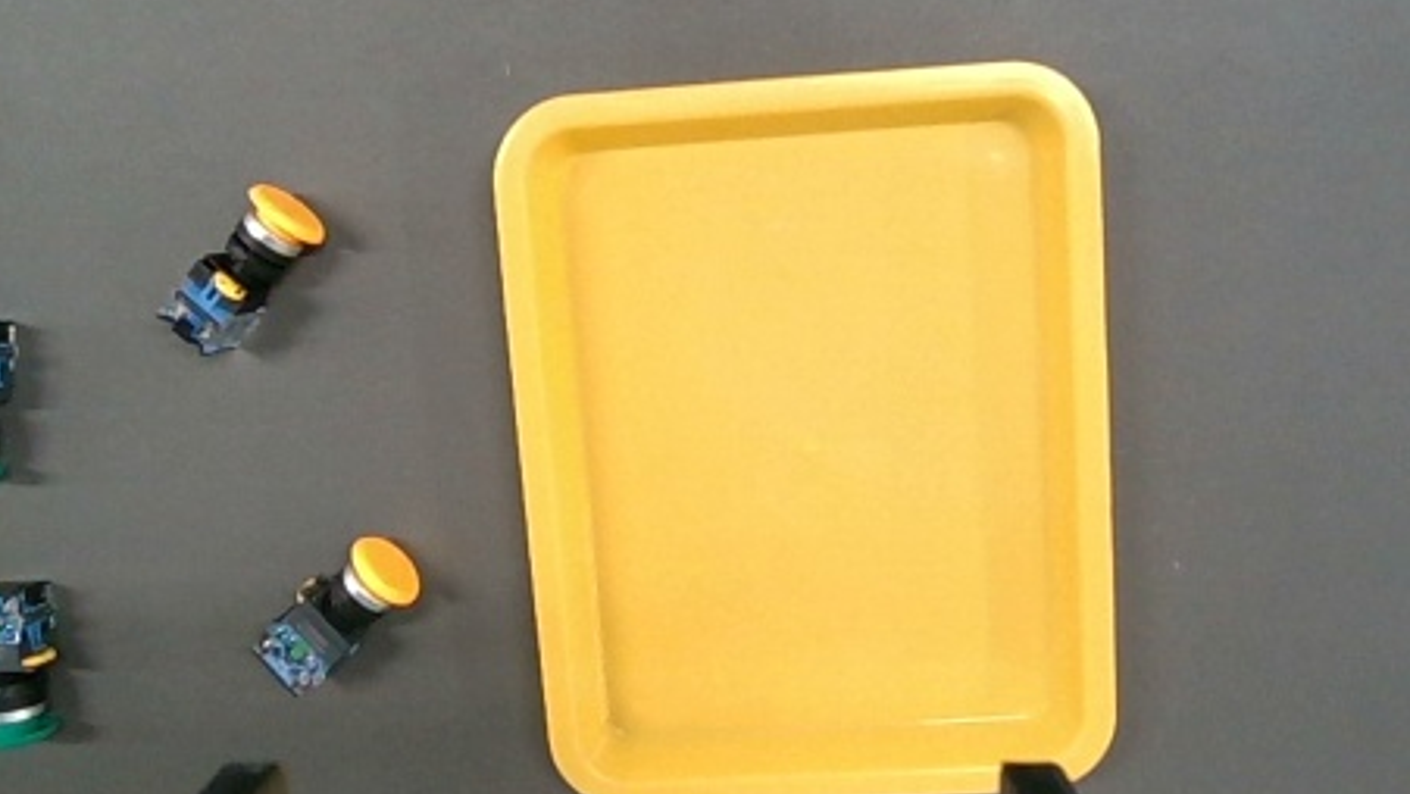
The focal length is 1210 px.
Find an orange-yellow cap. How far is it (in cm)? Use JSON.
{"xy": [382, 564], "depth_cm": 58.1}
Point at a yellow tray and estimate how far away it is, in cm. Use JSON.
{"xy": [805, 298], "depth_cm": 56.7}
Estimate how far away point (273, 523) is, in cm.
60.1
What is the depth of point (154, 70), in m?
0.57
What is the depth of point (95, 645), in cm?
61.6
